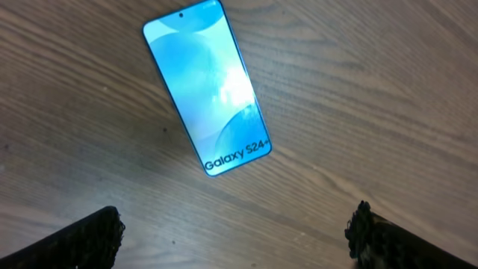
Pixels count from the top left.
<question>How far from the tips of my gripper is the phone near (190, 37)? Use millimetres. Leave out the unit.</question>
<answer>172</answer>
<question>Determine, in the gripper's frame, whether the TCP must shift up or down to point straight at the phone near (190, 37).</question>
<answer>up</answer>
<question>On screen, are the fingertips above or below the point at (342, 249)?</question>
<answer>above</answer>
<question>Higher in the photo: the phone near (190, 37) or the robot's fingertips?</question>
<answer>the phone near (190, 37)</answer>
